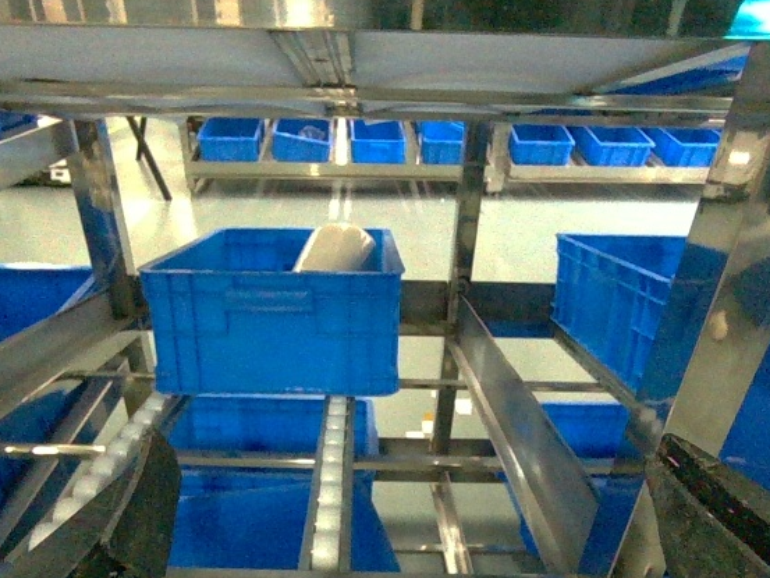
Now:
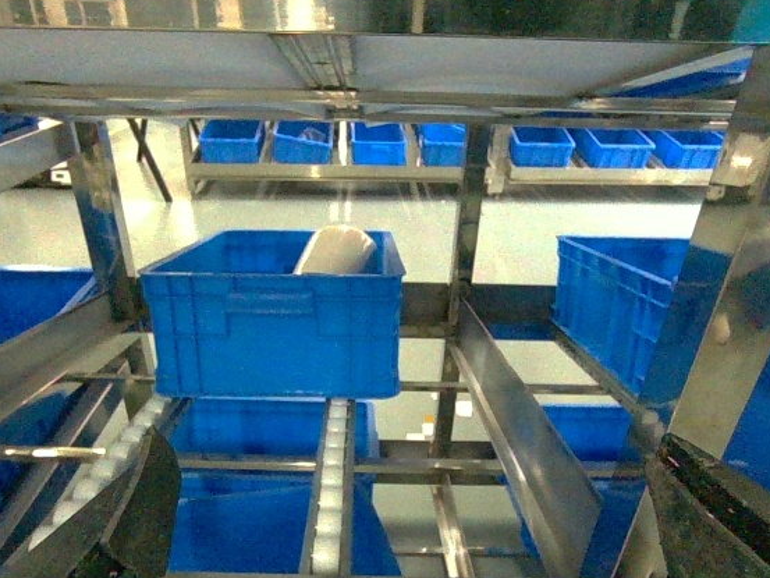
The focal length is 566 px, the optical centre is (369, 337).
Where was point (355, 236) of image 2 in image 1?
[355, 233]
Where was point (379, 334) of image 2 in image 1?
[378, 332]
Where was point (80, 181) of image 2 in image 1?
[79, 179]
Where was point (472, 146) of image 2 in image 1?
[471, 144]
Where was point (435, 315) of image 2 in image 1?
[434, 313]
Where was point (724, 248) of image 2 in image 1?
[721, 246]
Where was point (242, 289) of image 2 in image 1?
[242, 286]
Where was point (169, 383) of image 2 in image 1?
[168, 381]
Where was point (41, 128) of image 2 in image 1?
[40, 126]
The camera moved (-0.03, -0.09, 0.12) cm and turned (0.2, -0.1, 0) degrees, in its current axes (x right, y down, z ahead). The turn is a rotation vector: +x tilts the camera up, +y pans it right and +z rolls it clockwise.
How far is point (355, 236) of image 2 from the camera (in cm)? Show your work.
Same point in image 1: (355, 233)
Lens distortion: small
Without the rotation = (355, 233) rotated by (-0.2, 0.1, 0) degrees = (356, 235)
Disparity in x = 356 - 355 = 1 px, too small to triangulate
Estimated depth ≈ 97.1 cm
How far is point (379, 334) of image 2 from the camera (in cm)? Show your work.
Same point in image 1: (378, 332)
Lens distortion: small
Without the rotation = (378, 332) rotated by (-0.2, 0.1, 0) degrees = (379, 334)
Disparity in x = 379 - 379 = 0 px, too small to triangulate
Estimated depth ≈ 69.4 cm
